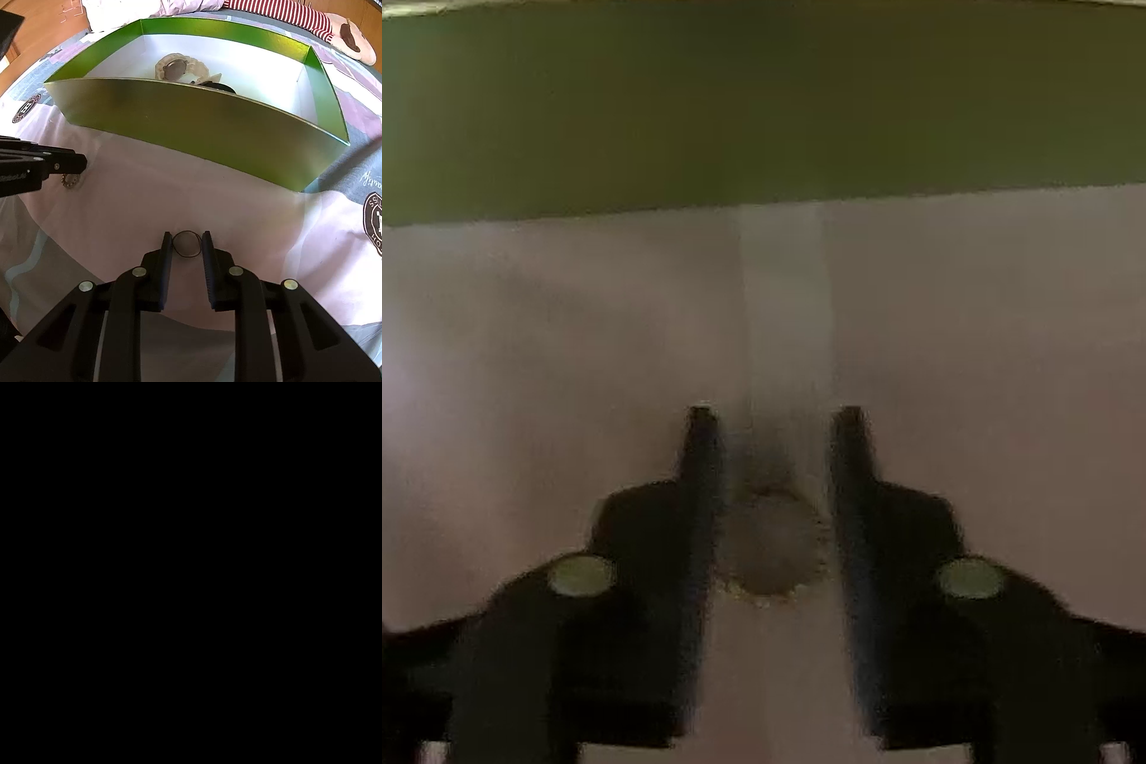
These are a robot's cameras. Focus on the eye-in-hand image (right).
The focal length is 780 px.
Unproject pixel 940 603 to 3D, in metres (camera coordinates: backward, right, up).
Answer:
(-0.082, 0.019, -0.025)

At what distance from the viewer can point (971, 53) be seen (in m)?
0.088

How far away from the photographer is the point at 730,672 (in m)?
0.133

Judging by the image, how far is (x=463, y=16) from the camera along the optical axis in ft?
0.224

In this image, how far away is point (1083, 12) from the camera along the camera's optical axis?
0.258ft

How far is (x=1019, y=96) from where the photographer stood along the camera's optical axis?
10.2 centimetres

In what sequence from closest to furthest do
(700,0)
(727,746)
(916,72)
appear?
1. (700,0)
2. (916,72)
3. (727,746)

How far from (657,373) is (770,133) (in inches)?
1.91

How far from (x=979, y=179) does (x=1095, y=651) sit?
0.094 m

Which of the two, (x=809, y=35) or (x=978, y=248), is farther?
(x=978, y=248)

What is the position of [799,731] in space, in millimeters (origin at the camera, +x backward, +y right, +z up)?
(-133, 6, -65)

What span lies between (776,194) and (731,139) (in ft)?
0.090

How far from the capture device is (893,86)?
96 mm

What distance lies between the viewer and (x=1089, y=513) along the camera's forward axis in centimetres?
14.5

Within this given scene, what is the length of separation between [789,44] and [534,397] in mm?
78

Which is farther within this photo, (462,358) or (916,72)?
(462,358)

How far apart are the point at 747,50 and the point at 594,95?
0.021m

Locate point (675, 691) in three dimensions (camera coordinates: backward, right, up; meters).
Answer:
(-0.072, -0.009, -0.031)

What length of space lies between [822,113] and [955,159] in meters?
0.036

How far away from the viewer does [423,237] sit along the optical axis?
13.2 centimetres

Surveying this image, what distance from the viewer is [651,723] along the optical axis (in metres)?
0.072

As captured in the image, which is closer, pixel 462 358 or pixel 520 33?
pixel 520 33

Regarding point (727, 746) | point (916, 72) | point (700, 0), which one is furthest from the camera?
point (727, 746)
